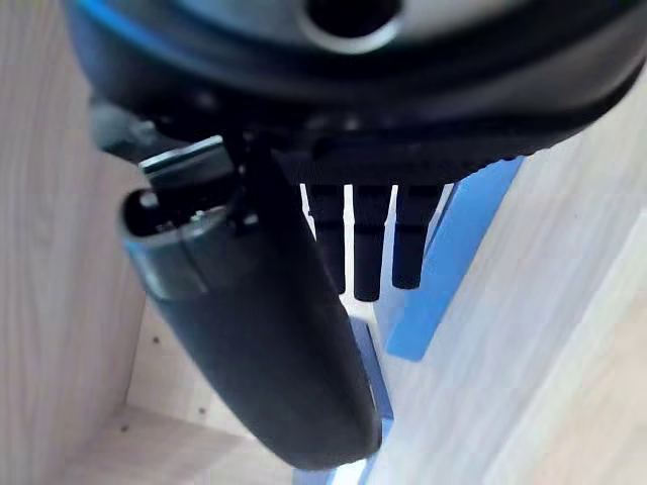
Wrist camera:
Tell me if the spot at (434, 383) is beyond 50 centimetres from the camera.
no
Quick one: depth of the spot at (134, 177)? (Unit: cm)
about 41.4 centimetres
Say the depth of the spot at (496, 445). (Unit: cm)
about 17.5 centimetres
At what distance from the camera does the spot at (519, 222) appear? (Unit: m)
about 0.211 metres
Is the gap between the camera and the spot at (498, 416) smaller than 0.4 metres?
yes
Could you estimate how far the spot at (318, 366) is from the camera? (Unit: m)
about 0.067 metres
